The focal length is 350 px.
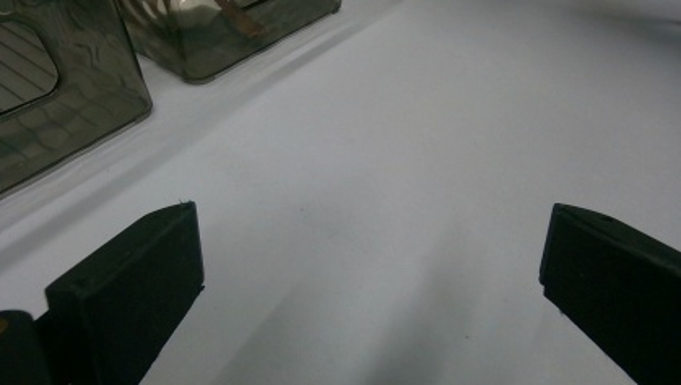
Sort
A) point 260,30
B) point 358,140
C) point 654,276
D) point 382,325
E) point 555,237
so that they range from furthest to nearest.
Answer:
point 260,30 → point 358,140 → point 382,325 → point 555,237 → point 654,276

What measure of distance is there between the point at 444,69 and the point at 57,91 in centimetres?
21.7

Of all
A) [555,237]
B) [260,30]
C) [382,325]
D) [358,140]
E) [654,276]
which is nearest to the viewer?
[654,276]

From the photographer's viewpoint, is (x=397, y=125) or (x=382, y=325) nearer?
(x=382, y=325)

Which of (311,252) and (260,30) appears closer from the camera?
(311,252)

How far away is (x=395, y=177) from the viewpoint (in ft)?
0.572

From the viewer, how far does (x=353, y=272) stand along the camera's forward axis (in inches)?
5.50

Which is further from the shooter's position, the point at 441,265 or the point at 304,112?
the point at 304,112

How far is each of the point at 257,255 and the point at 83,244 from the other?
0.066 metres

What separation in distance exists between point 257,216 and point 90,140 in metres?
0.088

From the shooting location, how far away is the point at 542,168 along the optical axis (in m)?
0.191

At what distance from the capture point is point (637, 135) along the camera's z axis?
0.719 feet

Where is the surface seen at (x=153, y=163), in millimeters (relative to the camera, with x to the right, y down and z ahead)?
(-87, -14, 163)

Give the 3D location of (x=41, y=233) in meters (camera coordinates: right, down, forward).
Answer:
(-0.116, 0.016, 0.136)

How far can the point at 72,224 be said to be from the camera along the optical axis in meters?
0.139

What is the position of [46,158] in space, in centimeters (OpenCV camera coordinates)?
(-12.5, -1.4, 14.8)

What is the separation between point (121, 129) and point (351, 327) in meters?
0.145

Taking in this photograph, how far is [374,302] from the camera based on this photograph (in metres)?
0.133

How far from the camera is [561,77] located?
0.254 meters

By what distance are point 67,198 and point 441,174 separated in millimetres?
169

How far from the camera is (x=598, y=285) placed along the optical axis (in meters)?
0.071

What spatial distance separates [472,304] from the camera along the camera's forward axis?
137mm

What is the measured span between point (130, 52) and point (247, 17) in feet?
0.238
